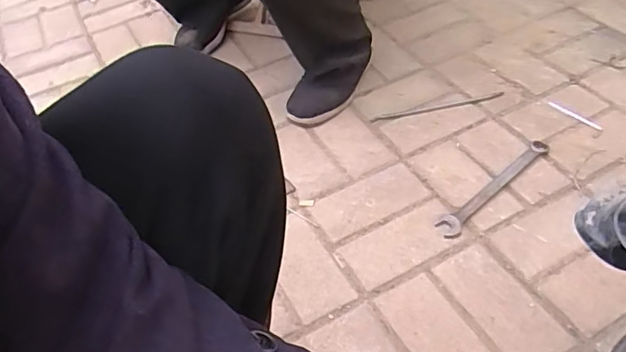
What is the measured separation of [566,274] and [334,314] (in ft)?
1.093

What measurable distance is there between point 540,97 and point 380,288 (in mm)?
545

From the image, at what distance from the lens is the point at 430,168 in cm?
90.5

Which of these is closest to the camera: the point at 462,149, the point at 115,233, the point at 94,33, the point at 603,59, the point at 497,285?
the point at 115,233

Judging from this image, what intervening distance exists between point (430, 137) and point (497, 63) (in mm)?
290

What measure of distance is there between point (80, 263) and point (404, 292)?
557mm

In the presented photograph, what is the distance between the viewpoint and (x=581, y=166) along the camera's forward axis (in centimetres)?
88.1

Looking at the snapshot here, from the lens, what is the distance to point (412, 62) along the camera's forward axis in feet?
3.777

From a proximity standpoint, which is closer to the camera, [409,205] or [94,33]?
[409,205]

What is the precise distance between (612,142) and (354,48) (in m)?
0.490

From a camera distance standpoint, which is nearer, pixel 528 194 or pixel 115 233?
pixel 115 233

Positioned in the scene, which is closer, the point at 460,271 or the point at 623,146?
the point at 460,271

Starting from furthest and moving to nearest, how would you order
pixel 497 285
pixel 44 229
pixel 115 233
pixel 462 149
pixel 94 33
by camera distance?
pixel 94 33 > pixel 462 149 > pixel 497 285 > pixel 115 233 > pixel 44 229

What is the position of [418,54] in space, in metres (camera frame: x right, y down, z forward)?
(0.236, -0.272, 1.165)

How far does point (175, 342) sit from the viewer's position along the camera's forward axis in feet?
0.879

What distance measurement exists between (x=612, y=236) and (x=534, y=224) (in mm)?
454

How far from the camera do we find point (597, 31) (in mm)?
1161

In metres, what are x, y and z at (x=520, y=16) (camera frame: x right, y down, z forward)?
(0.495, -0.381, 1.241)

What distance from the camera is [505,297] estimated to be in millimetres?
720

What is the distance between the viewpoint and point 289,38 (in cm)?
92.2

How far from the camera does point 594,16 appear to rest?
1.209 m

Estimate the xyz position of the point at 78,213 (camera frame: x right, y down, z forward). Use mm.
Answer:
(-116, 19, 258)

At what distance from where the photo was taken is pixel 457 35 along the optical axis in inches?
47.21
